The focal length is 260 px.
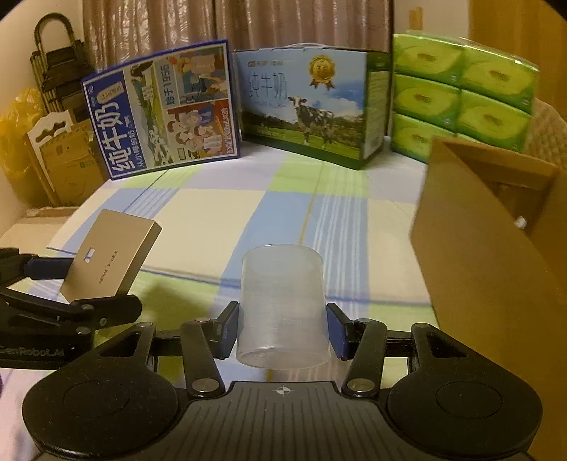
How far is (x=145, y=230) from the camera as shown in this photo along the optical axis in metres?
0.15

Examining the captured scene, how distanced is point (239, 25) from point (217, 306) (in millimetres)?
1366

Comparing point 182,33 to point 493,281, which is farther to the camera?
point 182,33

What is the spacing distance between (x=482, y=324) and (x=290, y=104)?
16.63 inches

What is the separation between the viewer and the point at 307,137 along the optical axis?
434 millimetres

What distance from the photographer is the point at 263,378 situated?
17.3 centimetres

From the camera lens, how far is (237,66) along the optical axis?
419mm

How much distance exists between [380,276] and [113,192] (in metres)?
0.46

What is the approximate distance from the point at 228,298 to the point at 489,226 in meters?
0.22

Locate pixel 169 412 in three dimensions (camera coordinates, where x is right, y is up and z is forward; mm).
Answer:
(-24, -36, 44)

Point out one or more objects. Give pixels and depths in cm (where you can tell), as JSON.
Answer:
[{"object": "checked cloth", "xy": [219, 212], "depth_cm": 34.4}, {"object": "open brown cardboard box", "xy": [496, 233], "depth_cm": 12.1}, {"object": "clear plastic measuring cup", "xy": [282, 306]}]

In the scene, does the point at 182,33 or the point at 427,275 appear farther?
the point at 182,33

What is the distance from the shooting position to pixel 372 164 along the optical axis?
17.08 inches

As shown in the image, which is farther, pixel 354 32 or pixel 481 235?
pixel 354 32

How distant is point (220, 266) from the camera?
272 mm

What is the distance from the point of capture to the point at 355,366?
0.07 metres

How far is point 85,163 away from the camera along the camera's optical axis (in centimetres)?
83.4

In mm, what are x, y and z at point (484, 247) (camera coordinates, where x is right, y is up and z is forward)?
(129, -2, 134)
